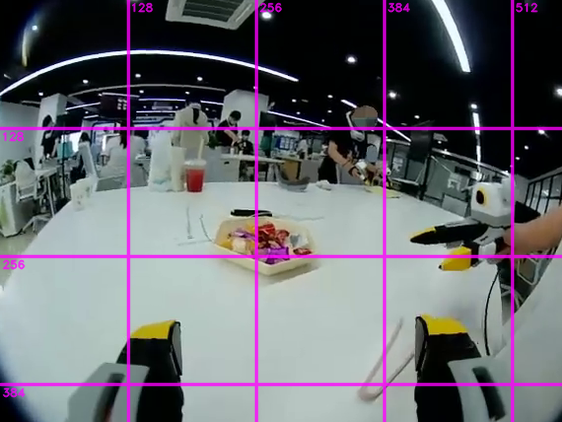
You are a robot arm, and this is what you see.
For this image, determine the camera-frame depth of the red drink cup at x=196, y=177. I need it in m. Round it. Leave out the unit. 0.8
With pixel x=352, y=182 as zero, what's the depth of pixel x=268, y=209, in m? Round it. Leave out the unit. -1.0
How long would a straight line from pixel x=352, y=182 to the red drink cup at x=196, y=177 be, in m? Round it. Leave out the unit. 1.3
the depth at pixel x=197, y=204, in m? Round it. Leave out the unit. 0.7
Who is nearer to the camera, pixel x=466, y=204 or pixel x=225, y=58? pixel x=225, y=58
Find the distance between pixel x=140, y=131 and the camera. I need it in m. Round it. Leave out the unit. 5.1
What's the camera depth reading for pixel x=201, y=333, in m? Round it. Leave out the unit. 0.2
